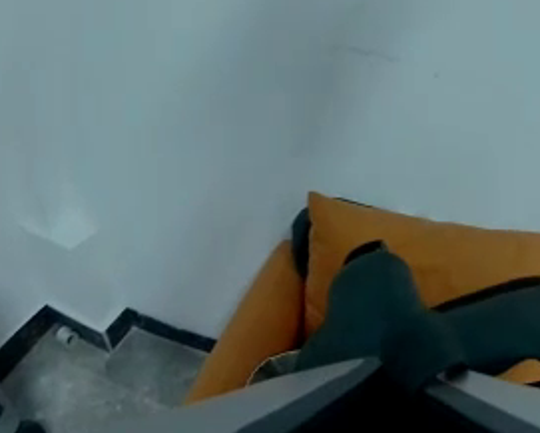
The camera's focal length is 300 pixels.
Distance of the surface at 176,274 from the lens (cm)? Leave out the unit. 90.2
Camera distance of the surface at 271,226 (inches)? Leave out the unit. 28.6
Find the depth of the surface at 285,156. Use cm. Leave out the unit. 64.1
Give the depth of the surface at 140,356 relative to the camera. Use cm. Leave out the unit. 102.3
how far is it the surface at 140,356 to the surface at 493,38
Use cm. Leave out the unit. 131.1
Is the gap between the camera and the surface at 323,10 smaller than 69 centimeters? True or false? True
